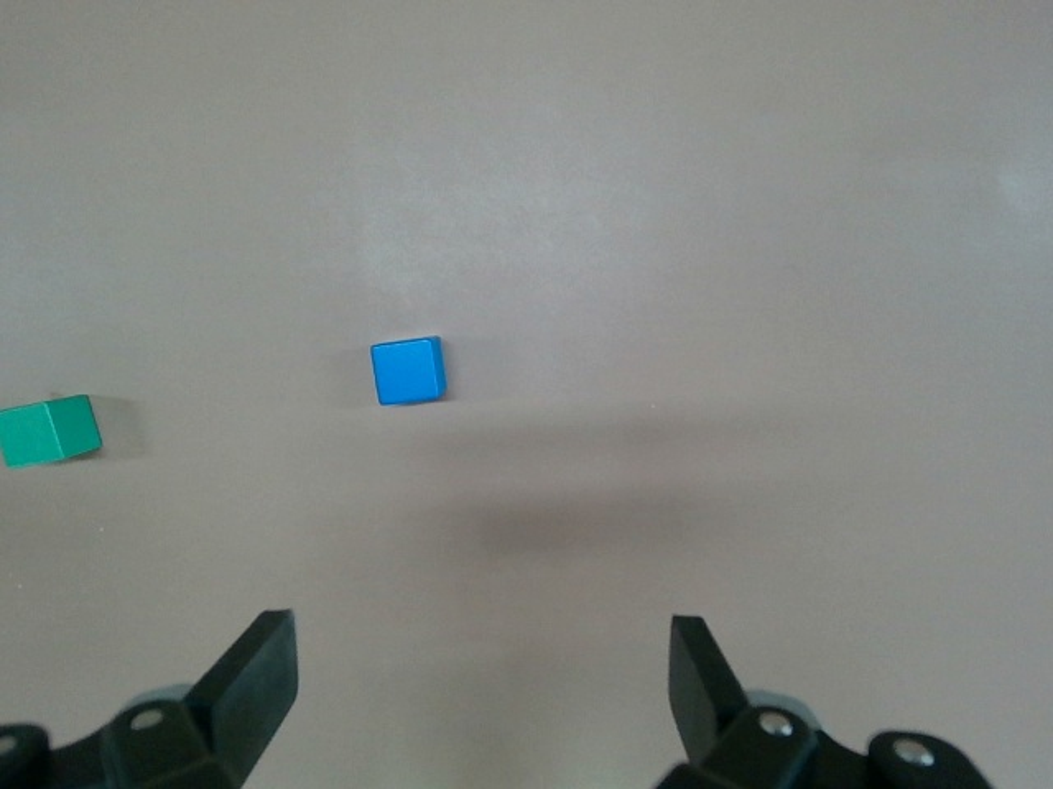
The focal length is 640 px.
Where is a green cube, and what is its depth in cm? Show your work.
Location: (51, 431)
Edge pixels: (42, 401), (54, 462)
Size in pixels = sqrt((54 - 42)^2 + (462 - 401)^2) = 62 px
Real size ≈ 5.2 cm
Depth = focal length * real size / size in pixels = 640 * 5.2 / 62 = 53.7 cm
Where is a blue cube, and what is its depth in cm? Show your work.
Location: (407, 370)
Edge pixels: (374, 377), (442, 367)
Size in pixels = sqrt((442 - 374)^2 + (377 - 367)^2) = 69 px
Real size ≈ 5.6 cm
Depth = focal length * real size / size in pixels = 640 * 5.6 / 69 = 51.9 cm
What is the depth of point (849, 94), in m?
0.525
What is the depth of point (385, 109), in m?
0.531
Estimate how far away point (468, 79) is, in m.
0.527
